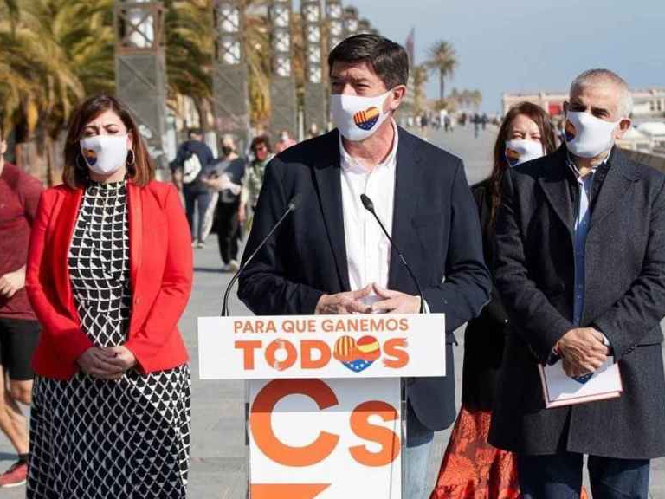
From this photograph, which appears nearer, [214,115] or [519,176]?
[519,176]

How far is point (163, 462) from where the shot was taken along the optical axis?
15.7 ft

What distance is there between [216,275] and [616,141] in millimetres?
12051

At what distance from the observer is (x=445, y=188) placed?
161 inches

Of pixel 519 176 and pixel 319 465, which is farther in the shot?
pixel 519 176

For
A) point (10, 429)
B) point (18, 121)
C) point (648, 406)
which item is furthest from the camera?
point (18, 121)

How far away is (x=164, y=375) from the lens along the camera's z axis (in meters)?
4.85

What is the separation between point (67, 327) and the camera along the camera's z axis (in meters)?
4.68

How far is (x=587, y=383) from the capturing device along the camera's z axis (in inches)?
167

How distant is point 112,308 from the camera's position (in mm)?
4766

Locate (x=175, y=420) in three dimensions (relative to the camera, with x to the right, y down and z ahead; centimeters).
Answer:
(-55, 59, 487)

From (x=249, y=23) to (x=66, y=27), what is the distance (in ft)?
54.3

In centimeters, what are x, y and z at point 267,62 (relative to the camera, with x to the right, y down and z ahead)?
(-246, -704, 5283)

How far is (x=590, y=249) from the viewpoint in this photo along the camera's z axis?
13.9 feet

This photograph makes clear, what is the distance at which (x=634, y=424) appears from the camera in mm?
4228

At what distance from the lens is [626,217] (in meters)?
4.25

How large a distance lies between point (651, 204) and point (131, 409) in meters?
1.85

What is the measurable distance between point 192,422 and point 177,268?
3.38 meters

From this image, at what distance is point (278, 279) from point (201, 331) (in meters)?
0.46

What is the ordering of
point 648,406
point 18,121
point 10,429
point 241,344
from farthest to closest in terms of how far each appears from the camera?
1. point 18,121
2. point 10,429
3. point 648,406
4. point 241,344

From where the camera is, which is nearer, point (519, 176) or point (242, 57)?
point (519, 176)

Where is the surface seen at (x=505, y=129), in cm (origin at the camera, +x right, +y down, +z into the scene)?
(69, -48, 560)

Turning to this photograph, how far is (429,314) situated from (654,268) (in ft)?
3.40
